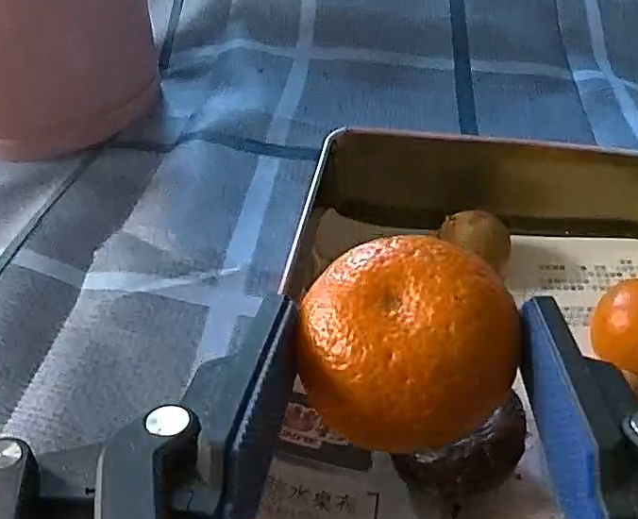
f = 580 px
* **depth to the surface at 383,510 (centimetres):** 15
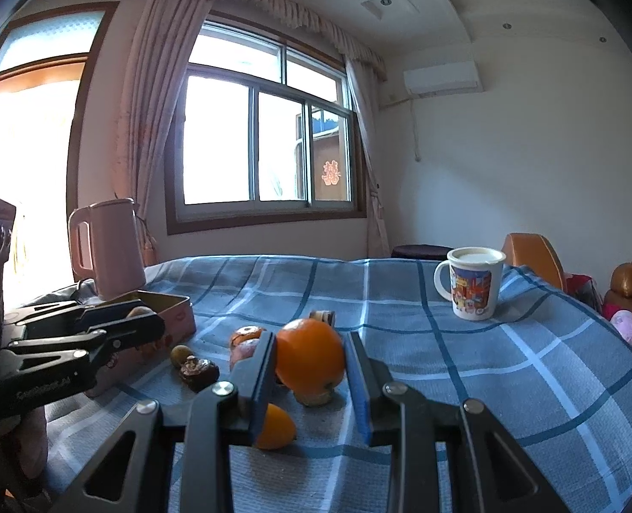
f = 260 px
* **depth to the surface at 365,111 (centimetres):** 222
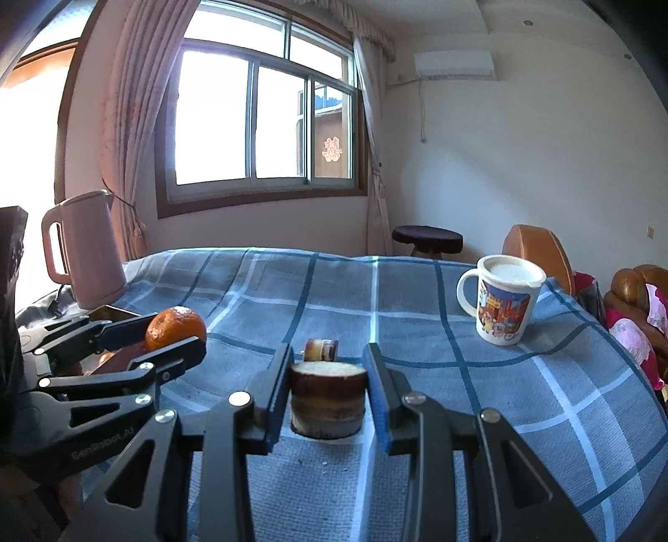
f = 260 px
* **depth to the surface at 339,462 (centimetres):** 15
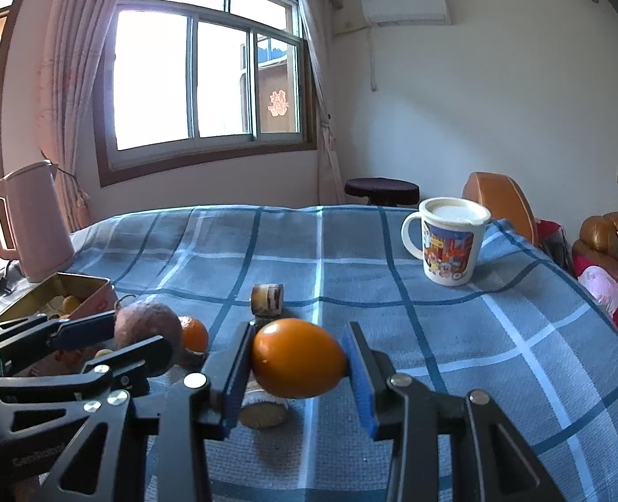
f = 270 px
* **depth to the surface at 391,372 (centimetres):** 8
